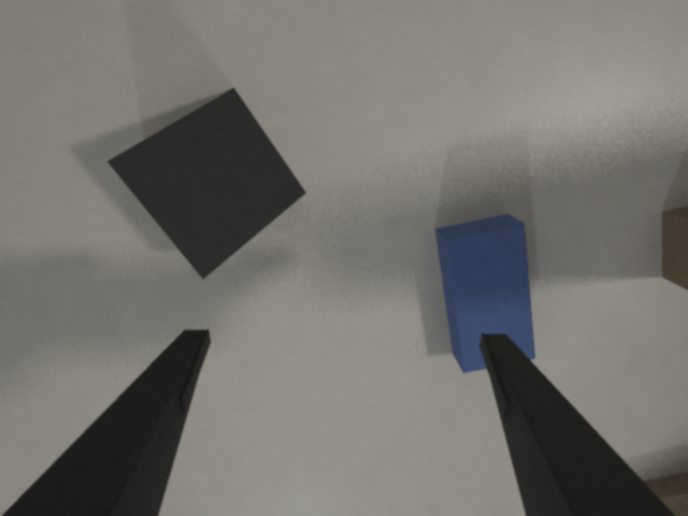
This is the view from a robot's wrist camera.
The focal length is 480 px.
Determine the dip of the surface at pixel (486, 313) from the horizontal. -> approx. 0 deg
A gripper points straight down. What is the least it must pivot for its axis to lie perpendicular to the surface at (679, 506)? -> approx. 0 deg
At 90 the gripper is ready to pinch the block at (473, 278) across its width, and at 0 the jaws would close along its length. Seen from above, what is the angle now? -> approx. 78 deg
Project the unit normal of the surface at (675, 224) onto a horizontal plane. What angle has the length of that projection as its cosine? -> approx. 0 deg
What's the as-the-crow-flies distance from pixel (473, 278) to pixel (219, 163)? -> approx. 0.11 m
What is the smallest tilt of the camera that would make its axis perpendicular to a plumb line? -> approx. 72 deg
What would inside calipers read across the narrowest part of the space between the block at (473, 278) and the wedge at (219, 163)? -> approx. 0.06 m
